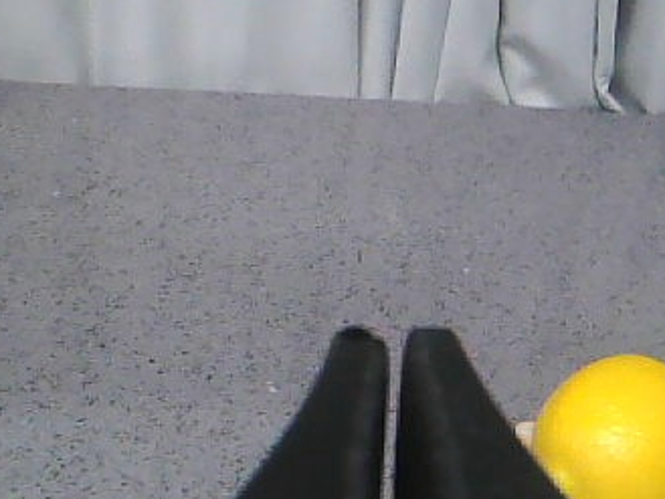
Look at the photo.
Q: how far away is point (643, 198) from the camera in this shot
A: Point (643, 198) sits about 68 cm away.
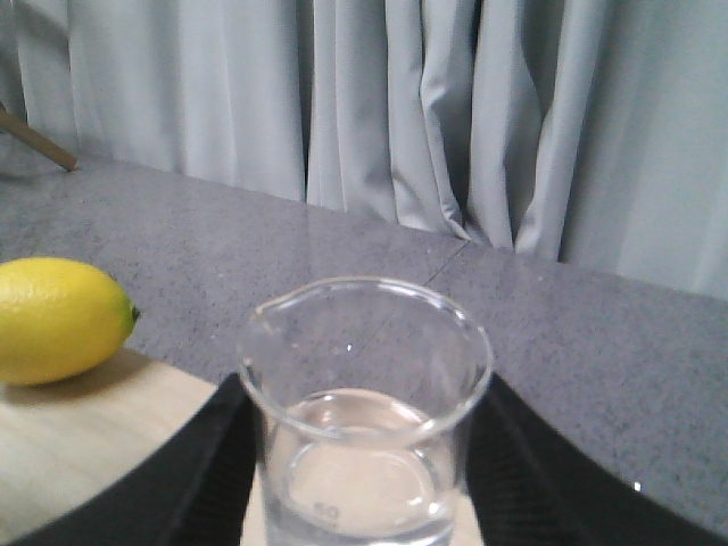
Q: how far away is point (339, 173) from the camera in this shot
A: Point (339, 173) sits about 61 cm away.
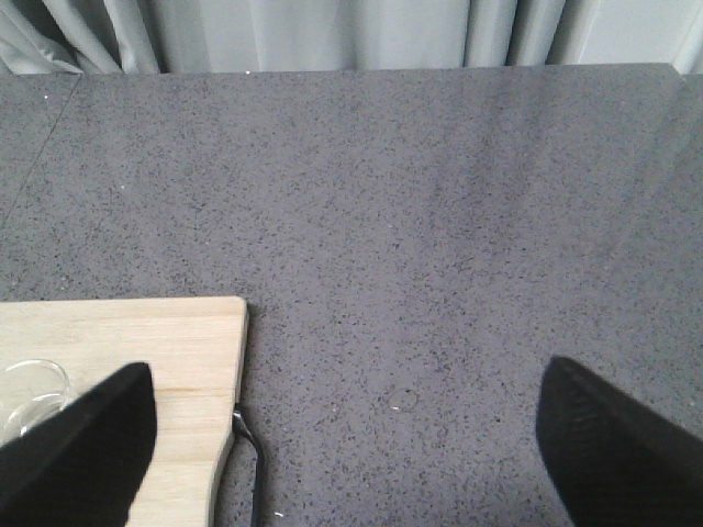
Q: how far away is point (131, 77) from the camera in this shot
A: Point (131, 77) sits about 61 cm away.
